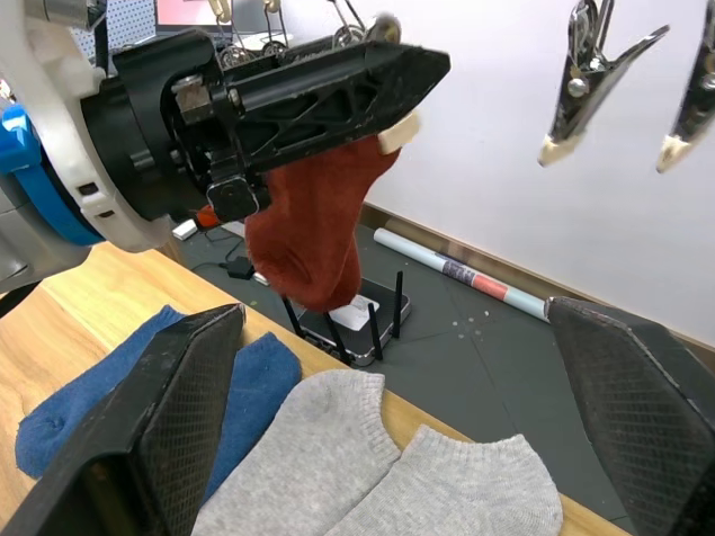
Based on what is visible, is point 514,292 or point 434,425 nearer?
point 434,425

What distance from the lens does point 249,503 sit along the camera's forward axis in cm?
27.6

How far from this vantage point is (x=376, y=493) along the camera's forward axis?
0.27 m

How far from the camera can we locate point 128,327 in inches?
16.04

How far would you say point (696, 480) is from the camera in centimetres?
6.0

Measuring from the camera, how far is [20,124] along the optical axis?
126mm

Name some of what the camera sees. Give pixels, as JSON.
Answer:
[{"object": "rust red sock", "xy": [318, 223]}]

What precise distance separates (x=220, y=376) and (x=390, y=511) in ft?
0.71

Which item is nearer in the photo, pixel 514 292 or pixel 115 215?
pixel 115 215

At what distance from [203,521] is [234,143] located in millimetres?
242

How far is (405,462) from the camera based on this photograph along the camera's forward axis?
0.28 m

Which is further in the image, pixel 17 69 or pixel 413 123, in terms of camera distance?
pixel 413 123

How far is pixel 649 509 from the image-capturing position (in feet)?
0.23

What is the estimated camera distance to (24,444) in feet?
1.04

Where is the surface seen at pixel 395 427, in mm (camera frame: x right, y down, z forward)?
(27, 111, 305)

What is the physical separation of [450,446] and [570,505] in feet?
0.24

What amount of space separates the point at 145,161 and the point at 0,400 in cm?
35.6

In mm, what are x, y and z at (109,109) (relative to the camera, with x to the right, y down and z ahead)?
(-75, -48, 132)
